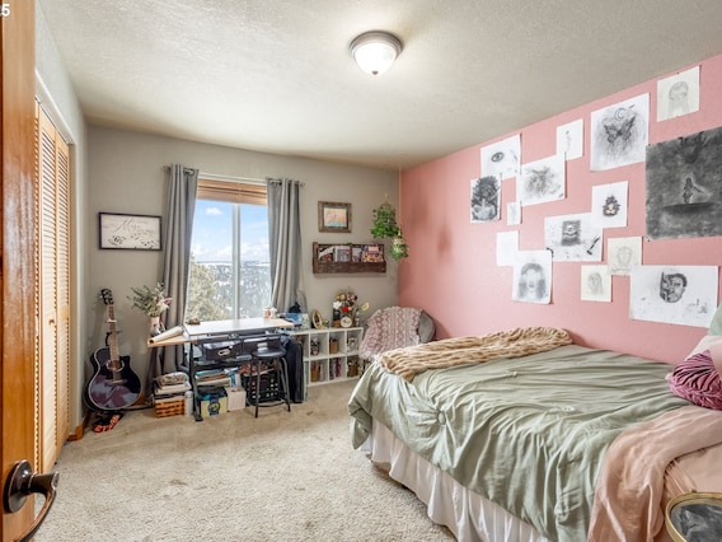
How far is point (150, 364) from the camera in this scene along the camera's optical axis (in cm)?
339

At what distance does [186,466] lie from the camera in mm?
2390

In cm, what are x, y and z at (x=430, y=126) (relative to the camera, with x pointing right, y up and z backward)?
(60, 126, -323)

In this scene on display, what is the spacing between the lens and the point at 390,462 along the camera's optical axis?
228 centimetres

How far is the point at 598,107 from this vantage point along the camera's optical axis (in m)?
2.70

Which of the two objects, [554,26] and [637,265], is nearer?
[554,26]

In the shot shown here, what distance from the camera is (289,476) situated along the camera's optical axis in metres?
2.29

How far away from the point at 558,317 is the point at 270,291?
9.31 feet

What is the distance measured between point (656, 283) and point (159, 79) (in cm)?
350

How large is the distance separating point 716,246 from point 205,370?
12.8 ft

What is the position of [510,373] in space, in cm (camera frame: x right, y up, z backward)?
(87, -60, -217)

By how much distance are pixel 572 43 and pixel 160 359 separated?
154 inches

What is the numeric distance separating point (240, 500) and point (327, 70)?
2570mm

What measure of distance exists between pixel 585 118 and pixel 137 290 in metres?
3.99

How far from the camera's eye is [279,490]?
2.14 meters

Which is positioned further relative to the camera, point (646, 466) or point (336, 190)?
point (336, 190)

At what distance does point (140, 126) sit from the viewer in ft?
10.6

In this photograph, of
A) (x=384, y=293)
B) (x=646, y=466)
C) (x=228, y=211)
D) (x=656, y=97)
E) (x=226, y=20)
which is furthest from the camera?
(x=384, y=293)

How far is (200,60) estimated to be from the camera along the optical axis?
2195 millimetres

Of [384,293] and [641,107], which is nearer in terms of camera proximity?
[641,107]

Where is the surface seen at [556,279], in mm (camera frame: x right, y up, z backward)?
(1584, -68, -3018)

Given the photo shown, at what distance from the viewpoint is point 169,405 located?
316 cm

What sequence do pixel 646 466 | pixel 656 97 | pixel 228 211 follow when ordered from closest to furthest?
pixel 646 466 < pixel 656 97 < pixel 228 211
